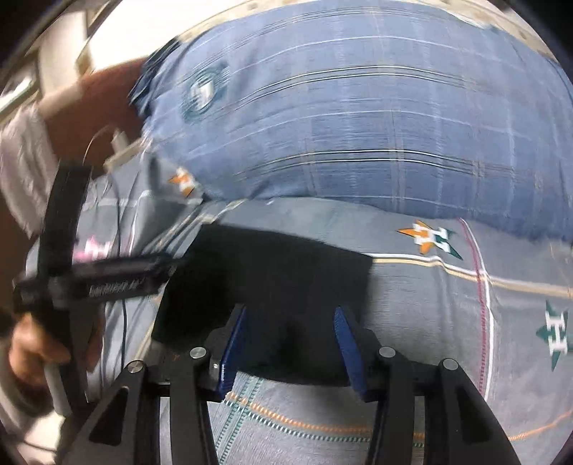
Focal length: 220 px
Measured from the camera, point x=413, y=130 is 28.0 cm away.
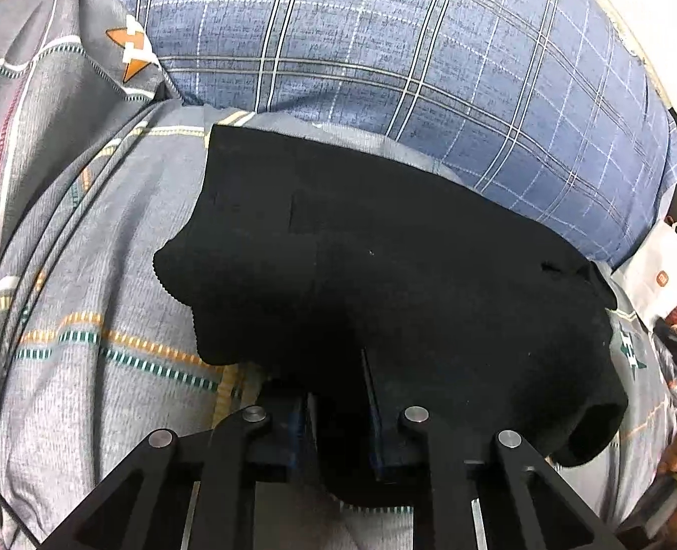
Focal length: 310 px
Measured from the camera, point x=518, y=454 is 6.1 cm away.
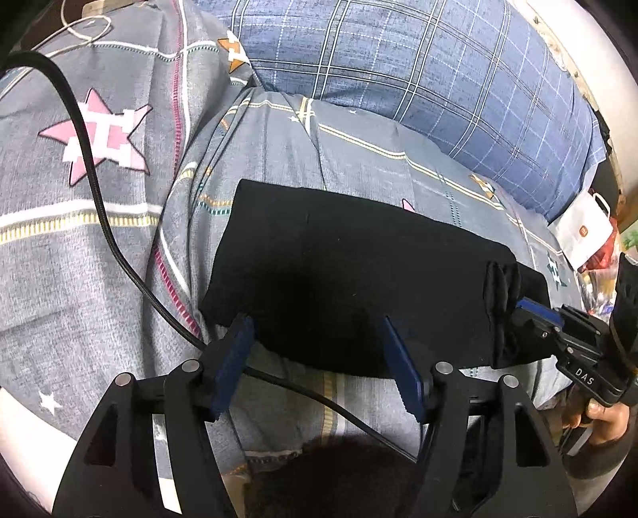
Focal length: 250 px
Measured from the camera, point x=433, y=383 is 6.7 cm away.
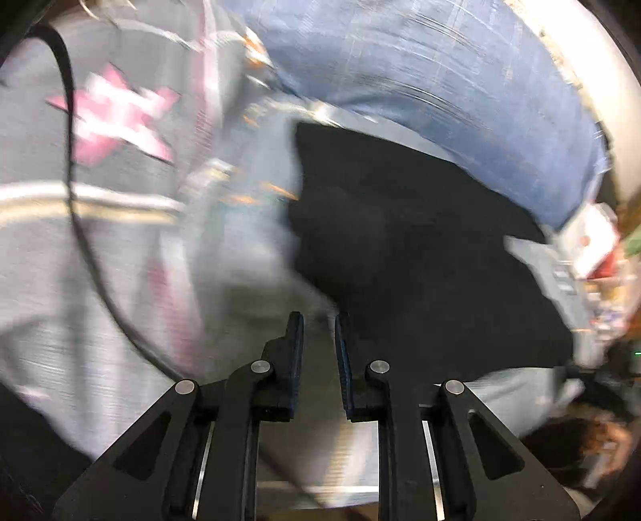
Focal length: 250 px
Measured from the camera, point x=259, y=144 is 22.0 cm away.
